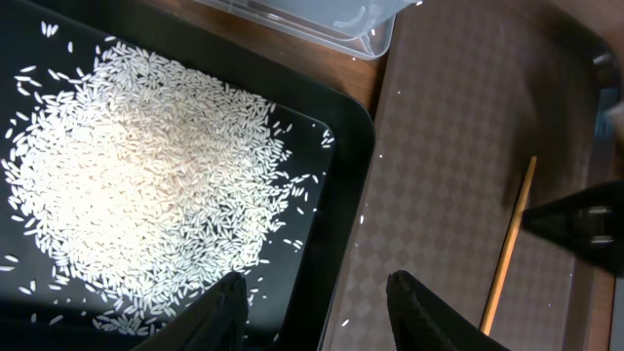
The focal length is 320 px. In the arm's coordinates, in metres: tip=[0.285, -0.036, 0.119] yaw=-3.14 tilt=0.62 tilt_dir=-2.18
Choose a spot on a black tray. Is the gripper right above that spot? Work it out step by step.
Black tray: pixel (299, 274)
Spot straight below the gripper: (239, 232)
Gap right in the picture ≈ 0.043 m
Gap up in the picture ≈ -0.032 m
Picture right, in the arm's axes = (cos(yaw), sin(yaw)) = (cos(-3.14), sin(-3.14)) = (-1.000, -0.002)
Picture up, in the arm's axes = (-sin(yaw), cos(yaw)) = (0.002, -1.000)
Move = gap right × picture right + gap up × picture up = 0.043 × (-1.000, -0.002) + (-0.032) × (0.002, -1.000) = (-0.043, 0.032) m
New position = tip + move = (0.285, -0.036) + (-0.043, 0.032) = (0.242, -0.004) m
Distance to move = √((-0.043)² + 0.032²) = 0.054 m
Lined up (within 0.02 m)? 0.054 ≥ 0.02, so no
